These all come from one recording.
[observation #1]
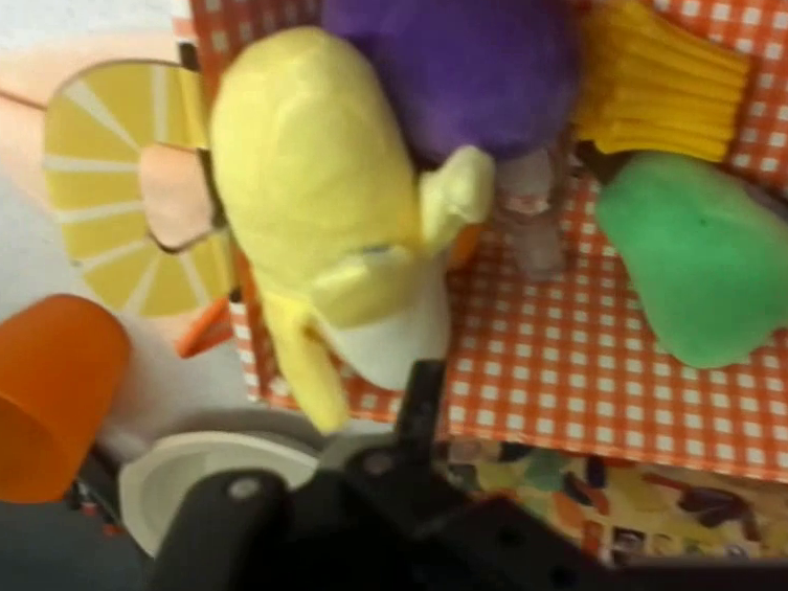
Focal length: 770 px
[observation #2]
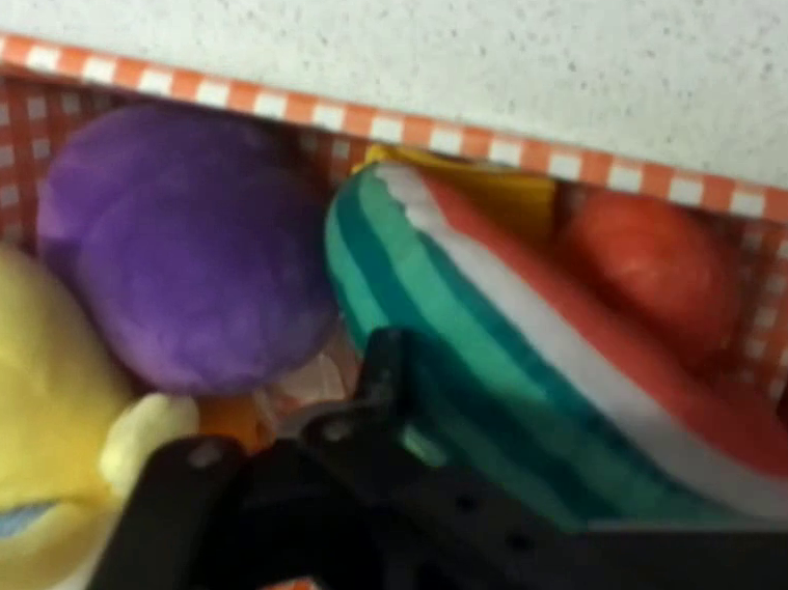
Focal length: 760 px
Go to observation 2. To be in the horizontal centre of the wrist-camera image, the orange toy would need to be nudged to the left.
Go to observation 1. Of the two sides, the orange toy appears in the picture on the left.
